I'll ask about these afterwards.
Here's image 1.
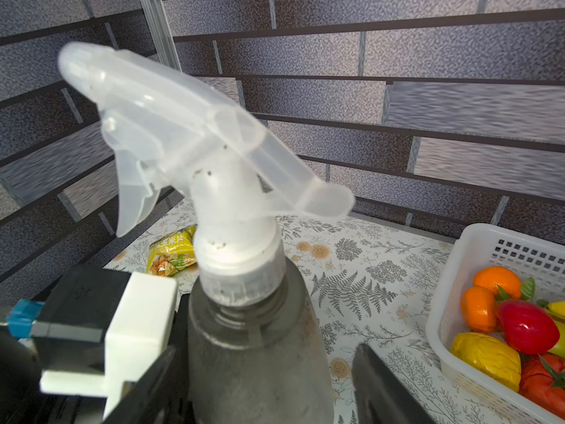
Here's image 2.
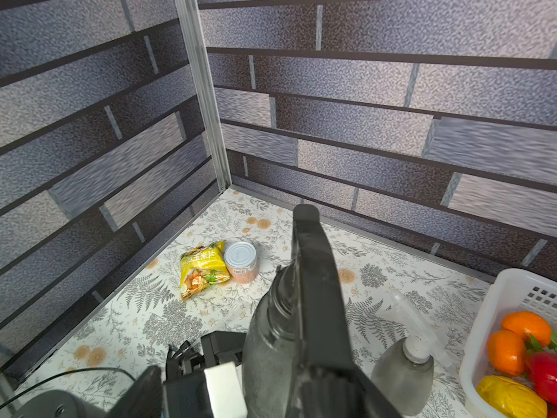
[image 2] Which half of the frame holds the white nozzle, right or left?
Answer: right
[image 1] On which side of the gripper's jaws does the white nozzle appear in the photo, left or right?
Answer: left
